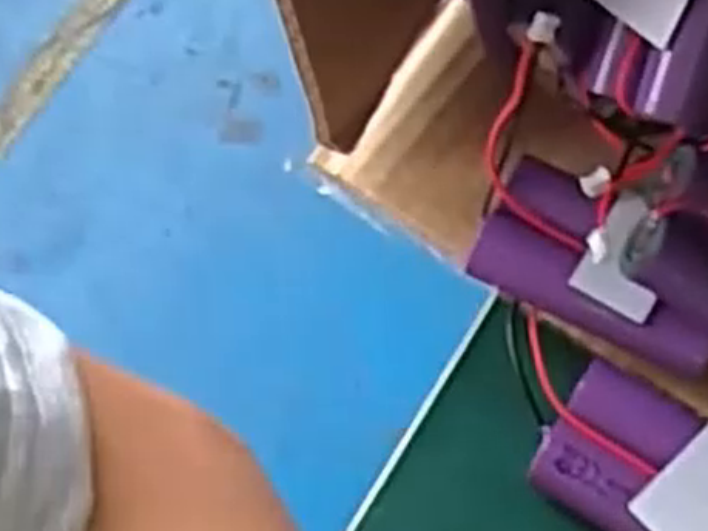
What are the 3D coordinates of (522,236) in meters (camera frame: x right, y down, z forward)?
(0.043, -0.007, 0.303)

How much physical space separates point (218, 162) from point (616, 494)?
3.092ft

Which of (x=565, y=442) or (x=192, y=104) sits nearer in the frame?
(x=565, y=442)

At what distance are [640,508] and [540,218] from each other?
0.076 m

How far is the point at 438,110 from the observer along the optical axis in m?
0.345

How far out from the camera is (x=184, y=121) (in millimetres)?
1209

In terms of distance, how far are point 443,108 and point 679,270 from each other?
0.322ft

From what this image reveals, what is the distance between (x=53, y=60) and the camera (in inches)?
48.78

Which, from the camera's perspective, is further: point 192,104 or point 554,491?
point 192,104

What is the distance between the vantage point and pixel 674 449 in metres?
0.287

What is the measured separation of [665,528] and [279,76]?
96.4cm

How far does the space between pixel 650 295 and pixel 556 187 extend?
41 millimetres

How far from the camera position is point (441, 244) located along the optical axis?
32.9 centimetres

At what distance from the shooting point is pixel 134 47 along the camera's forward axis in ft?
4.036

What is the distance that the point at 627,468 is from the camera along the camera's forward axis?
0.936 feet

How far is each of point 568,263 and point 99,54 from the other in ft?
3.344

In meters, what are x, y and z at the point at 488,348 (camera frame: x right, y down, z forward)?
(0.036, 0.022, 0.318)

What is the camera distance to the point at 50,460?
237mm

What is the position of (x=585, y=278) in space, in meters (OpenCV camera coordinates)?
(0.056, 0.003, 0.291)

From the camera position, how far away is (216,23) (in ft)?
4.101
